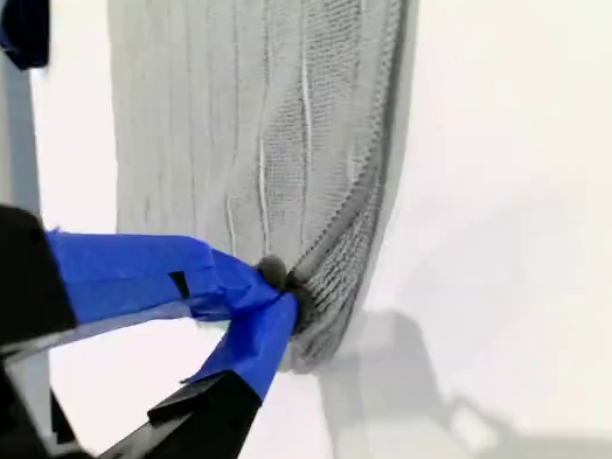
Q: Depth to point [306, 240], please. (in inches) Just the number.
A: 5.9
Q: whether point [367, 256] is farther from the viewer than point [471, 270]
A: Yes.
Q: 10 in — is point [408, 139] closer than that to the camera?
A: Yes.
